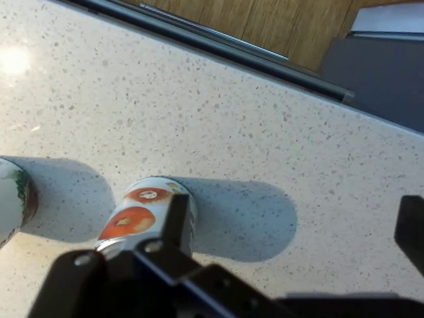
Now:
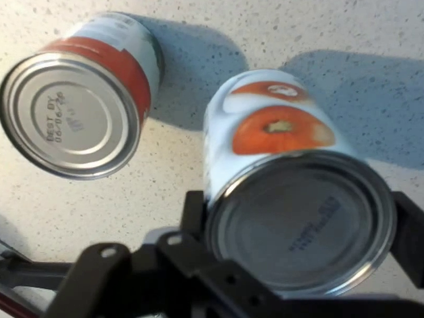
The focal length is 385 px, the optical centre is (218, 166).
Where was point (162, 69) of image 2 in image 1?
[32, 197]
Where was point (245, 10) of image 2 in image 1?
[95, 143]
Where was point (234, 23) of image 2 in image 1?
[89, 154]
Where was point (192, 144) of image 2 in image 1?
hidden
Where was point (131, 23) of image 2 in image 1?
out of view
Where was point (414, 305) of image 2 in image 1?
on the gripper
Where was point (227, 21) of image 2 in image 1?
[83, 153]
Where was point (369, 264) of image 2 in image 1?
out of view
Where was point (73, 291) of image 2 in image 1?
on the gripper
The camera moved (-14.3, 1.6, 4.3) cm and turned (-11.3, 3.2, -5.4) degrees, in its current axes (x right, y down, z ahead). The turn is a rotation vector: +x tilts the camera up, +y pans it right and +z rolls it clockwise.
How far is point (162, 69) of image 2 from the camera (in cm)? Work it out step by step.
In image 1: (32, 197)
Lens distortion: small
Corrected for the turn = (32, 197) rotated by (11.3, -3.2, 5.4) degrees = (4, 101)
Shift in x = 4 − 162 = -158 px
Pixels from centre = 4 − 218 = -214 px
Depth = (focal length × move right − pixels from centre × move ahead) ÷ shift = (385 × (-14.3) − (-214) × 4.3) ÷ (-158) = (-5505.5 − (-920.2)) ÷ (-158) = -4585.3 ÷ (-158) = 29.0 cm
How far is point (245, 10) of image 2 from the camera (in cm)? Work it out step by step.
In image 1: (95, 143)
Lens distortion: small
Corrected for the turn = (95, 143) rotated by (11.3, -3.2, 5.4) degrees = (73, 50)
Shift in x = 73 − 245 = -172 px
Pixels from centre = 73 − 218 = -145 px
Depth = (focal length × move right − pixels from centre × move ahead) ÷ shift = (385 × (-14.3) − (-145) × 4.3) ÷ (-172) = (-5505.5 − (-623.5)) ÷ (-172) = -4882 ÷ (-172) = 28.4 cm
